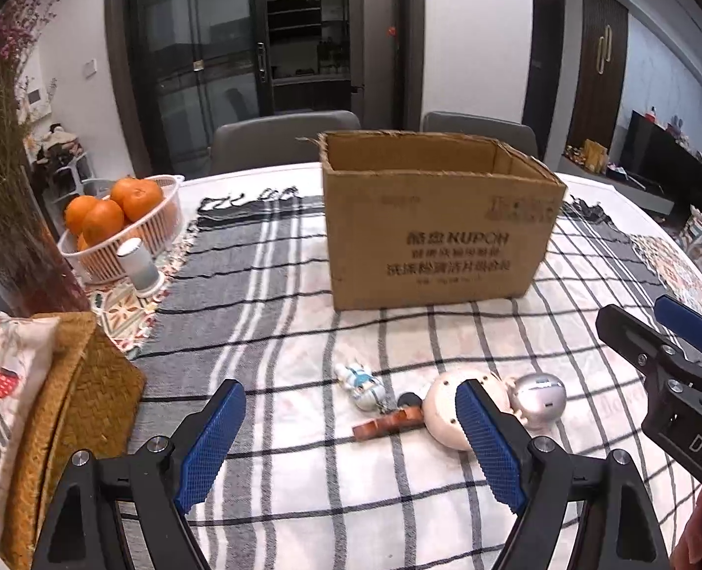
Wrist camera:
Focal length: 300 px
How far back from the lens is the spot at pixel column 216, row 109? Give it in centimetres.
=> Somewhere near 128.7 cm.
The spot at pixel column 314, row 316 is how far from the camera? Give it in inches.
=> It's about 12.3 in away.
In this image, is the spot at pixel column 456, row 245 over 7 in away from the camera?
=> yes
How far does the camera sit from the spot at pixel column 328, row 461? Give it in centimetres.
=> Somewhere near 20.5 cm.
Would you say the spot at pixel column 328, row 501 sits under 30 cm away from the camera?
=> yes
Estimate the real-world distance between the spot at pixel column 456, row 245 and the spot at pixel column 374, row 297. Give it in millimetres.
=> They're about 96 mm apart.
